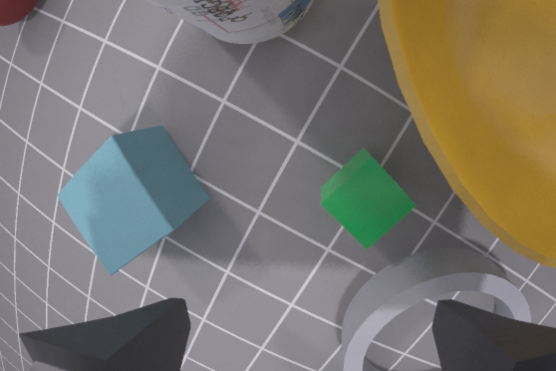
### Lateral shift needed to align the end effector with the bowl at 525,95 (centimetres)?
right by 9.2

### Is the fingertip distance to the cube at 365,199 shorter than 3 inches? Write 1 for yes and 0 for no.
1

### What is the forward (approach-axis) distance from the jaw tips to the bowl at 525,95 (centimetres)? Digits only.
3.4

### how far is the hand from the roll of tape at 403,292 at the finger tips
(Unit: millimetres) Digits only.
39

